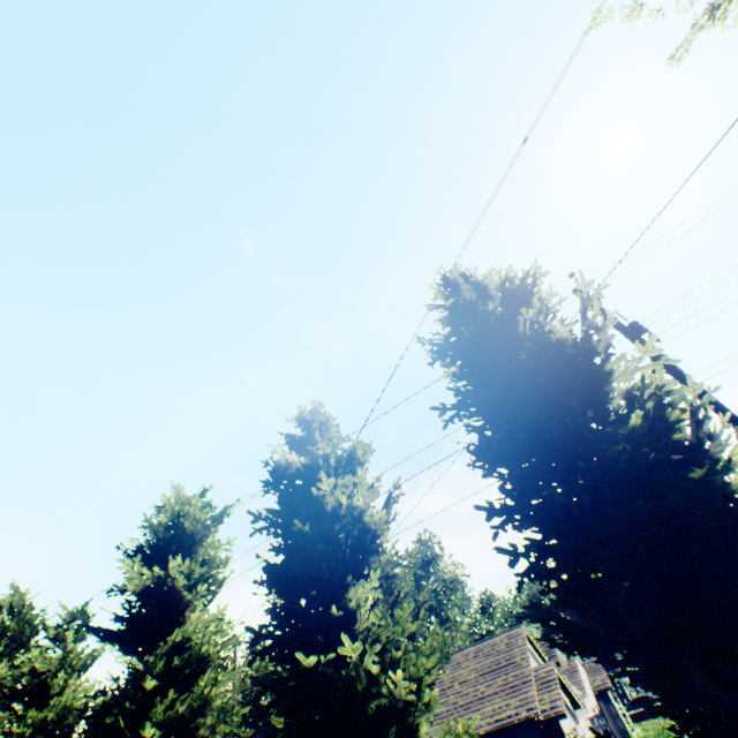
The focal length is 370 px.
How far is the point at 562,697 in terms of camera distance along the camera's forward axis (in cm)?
2208

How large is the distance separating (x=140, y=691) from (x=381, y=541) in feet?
21.4

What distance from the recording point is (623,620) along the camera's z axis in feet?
15.9

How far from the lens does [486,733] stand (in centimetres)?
2038

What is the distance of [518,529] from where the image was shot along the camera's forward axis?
17.4 ft

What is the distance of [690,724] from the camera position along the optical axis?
4461 millimetres

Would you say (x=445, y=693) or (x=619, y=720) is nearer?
(x=445, y=693)

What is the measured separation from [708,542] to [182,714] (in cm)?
1041

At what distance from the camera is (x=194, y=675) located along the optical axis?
8719mm

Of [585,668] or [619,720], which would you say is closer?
[619,720]

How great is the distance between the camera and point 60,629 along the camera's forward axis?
40.3 ft

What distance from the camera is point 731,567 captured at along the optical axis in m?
4.05

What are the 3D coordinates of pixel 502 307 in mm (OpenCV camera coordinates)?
(2896, -1341, 8023)

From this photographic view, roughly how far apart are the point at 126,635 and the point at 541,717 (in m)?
21.5

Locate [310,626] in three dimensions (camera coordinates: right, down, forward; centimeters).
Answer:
(-104, 458, 656)

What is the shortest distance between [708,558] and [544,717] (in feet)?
76.1

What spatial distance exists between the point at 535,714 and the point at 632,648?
22073mm

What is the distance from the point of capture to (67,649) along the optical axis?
12.2m

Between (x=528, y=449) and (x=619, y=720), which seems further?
(x=619, y=720)

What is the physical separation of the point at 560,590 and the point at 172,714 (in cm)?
862

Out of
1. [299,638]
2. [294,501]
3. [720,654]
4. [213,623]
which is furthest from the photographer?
[213,623]

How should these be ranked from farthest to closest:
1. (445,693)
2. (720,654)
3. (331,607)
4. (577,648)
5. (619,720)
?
(619,720)
(445,693)
(331,607)
(577,648)
(720,654)

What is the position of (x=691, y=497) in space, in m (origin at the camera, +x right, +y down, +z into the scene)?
(3.94, 1.57, 4.51)
